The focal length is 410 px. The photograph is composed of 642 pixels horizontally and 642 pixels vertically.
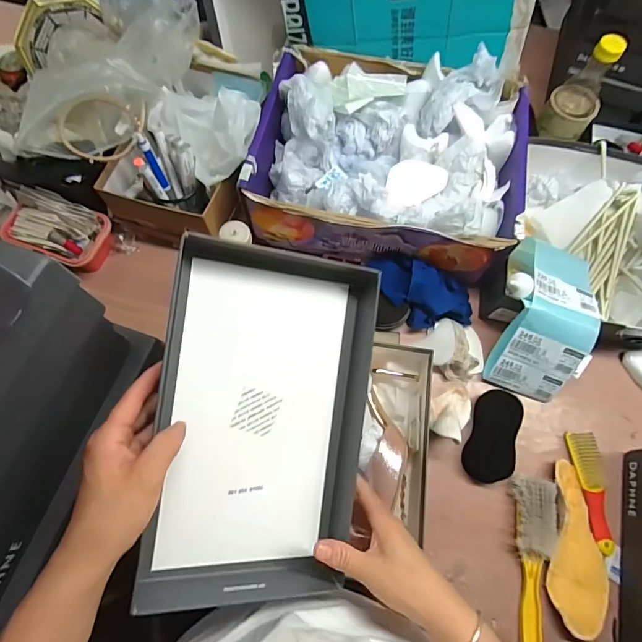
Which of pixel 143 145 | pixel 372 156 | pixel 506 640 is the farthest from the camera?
pixel 372 156

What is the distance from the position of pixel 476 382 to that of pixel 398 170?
349mm

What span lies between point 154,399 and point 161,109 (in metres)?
0.49

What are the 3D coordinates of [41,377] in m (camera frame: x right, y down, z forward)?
(-0.222, 0.045, 0.322)

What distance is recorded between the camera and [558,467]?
0.58m

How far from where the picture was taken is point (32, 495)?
0.36m

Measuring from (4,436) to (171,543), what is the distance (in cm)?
16.1

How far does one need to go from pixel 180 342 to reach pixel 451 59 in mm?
622

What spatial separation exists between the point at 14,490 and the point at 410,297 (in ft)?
1.70

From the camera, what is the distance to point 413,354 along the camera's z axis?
0.62m

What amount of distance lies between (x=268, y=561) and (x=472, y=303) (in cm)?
50.1

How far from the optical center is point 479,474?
0.58 metres

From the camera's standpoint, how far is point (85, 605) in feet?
0.93

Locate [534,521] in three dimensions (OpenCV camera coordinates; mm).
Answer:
(283, 265, 537)

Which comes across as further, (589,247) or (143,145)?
(589,247)

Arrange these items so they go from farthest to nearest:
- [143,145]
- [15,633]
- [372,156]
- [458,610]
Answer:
[372,156] → [143,145] → [458,610] → [15,633]

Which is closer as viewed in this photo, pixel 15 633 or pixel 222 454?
pixel 15 633

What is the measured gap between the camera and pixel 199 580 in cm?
35.1

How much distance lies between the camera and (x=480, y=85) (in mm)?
626

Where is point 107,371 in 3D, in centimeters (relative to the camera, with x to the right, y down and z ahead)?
(-21.8, 5.1, 41.3)

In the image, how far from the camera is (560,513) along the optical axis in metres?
0.55

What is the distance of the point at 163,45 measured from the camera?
615mm

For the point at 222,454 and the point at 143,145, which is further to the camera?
the point at 143,145
